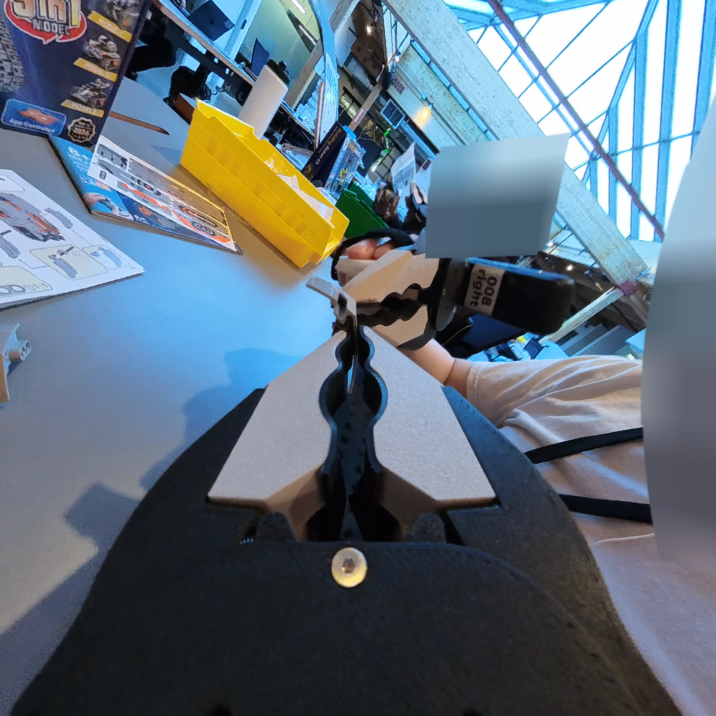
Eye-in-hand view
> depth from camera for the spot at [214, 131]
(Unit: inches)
19.0 in.
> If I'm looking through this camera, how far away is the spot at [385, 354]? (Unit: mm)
112 mm.
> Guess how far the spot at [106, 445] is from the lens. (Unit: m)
0.179 m.
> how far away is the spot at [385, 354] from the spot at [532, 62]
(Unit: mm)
7309 mm.
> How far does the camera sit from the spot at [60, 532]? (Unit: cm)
14.4 cm.
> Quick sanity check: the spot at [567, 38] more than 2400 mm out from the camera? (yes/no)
Yes.
